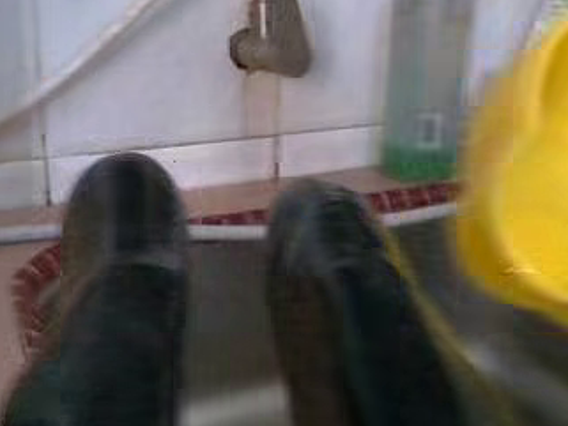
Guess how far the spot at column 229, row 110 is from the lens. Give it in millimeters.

552 millimeters

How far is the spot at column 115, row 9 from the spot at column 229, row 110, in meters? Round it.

0.12 meters

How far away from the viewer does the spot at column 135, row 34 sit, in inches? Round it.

20 inches

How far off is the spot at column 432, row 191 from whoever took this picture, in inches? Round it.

23 inches

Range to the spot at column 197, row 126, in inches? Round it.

21 inches

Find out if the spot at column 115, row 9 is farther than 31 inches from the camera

no

